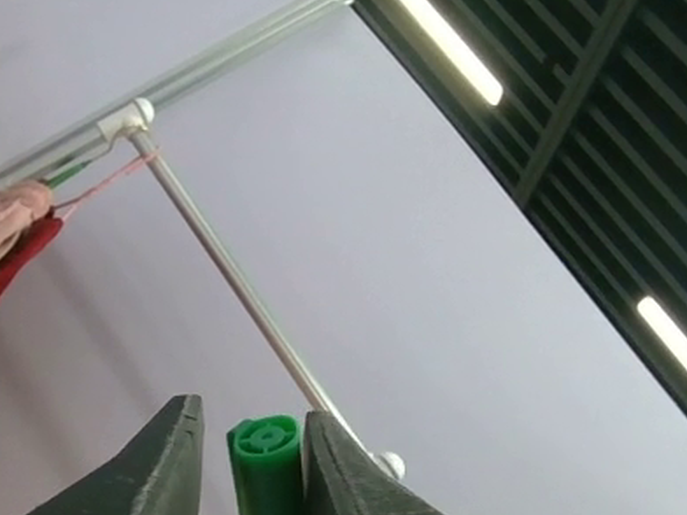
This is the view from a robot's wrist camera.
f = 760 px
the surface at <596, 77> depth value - 2696 millimetres
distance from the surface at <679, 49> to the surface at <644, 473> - 1783 millimetres
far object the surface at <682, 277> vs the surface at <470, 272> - the surface at <682, 277>
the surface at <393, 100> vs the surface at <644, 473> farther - the surface at <393, 100>
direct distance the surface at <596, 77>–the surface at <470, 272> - 1925 millimetres
